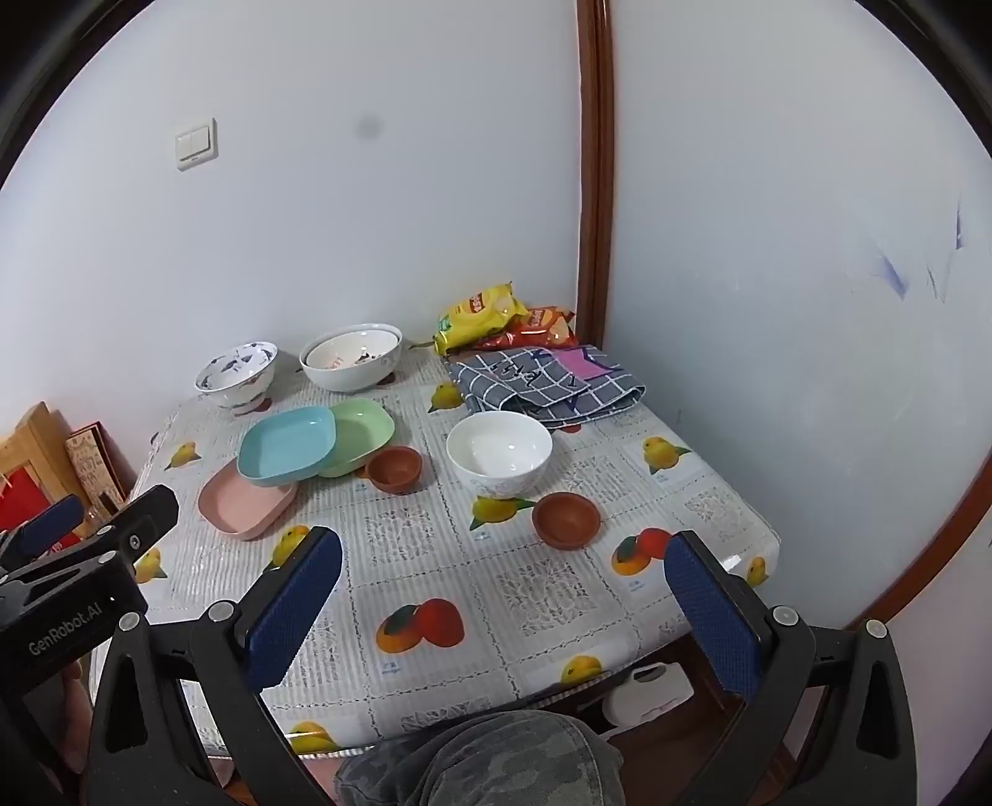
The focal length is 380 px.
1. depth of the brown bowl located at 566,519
Somewhere near 40.3 centimetres.
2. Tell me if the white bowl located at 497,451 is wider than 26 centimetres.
no
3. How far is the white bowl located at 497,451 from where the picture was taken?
Somewhere near 49.0 centimetres.
